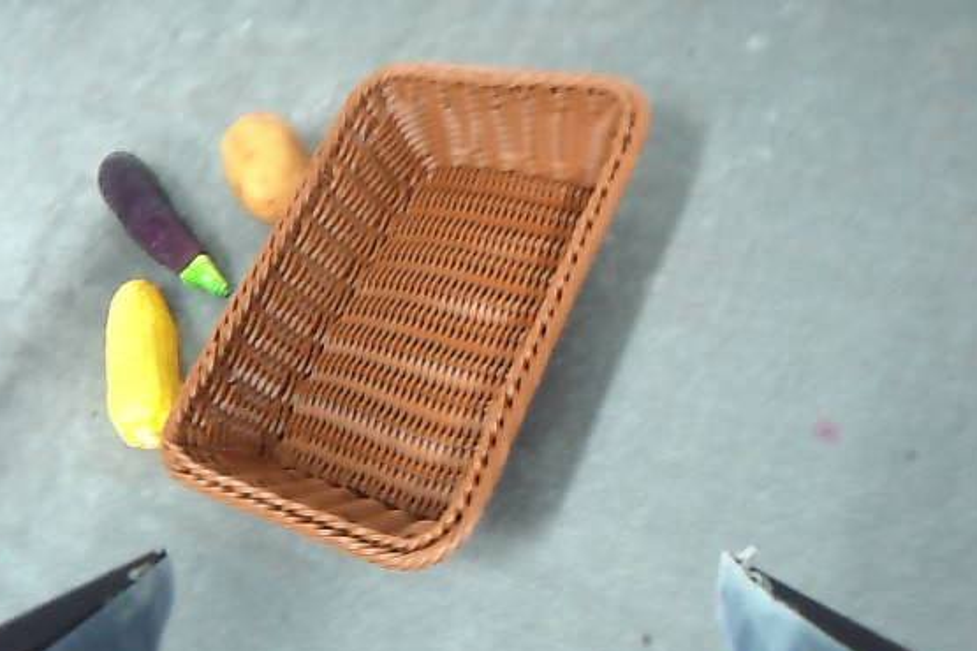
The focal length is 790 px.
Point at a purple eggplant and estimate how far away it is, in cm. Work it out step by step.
Location: (136, 197)
Edges: (141, 243), (180, 216)
Size in pixels = sqrt((180 - 141)**2 + (243 - 216)**2) = 47 px
True size ~ 3.3 cm
Depth = focal length * true size / size in pixels = 790 * 3.3 / 47 = 55.5 cm
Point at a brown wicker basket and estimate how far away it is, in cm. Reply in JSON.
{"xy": [363, 382], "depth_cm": 46.9}
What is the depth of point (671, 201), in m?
0.47
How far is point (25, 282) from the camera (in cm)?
62.3
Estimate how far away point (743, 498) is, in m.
0.38
